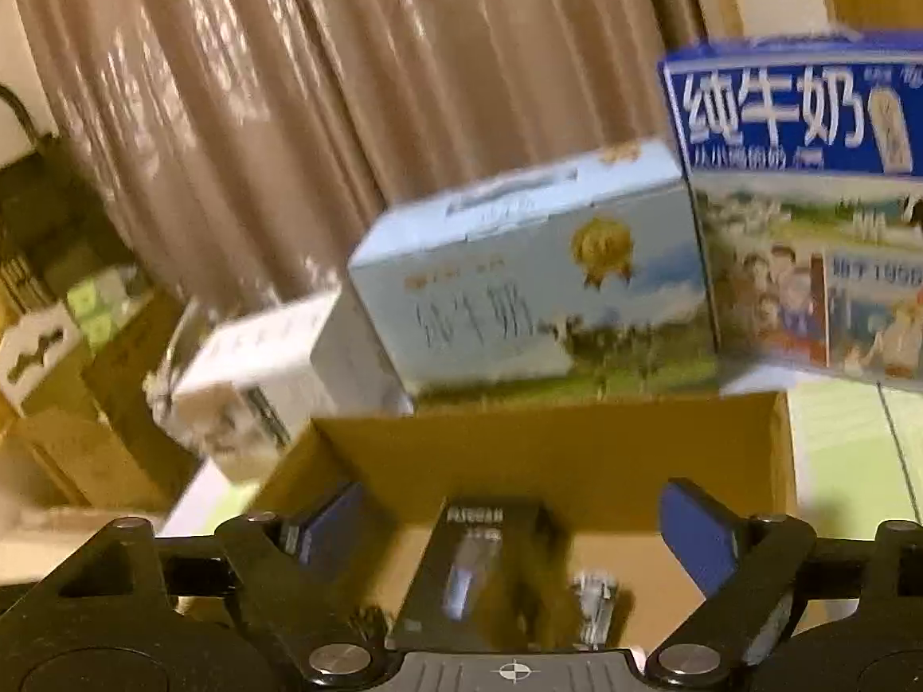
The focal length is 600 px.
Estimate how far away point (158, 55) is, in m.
1.255
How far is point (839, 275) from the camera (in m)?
0.410
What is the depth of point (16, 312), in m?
1.220
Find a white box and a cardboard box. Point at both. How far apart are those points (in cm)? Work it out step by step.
White box: at (283, 366), depth ≈ 51.5 cm
Cardboard box: at (561, 280), depth ≈ 45.1 cm
Offset across the image ≈ 25.6 cm
Depth offset = 51.5 - 45.1 = 6.4 cm
Total distance = sqrt(offset across the image^2 + depth offset^2) = sqrt(25.6^2 + 6.4^2) = 26.4 cm
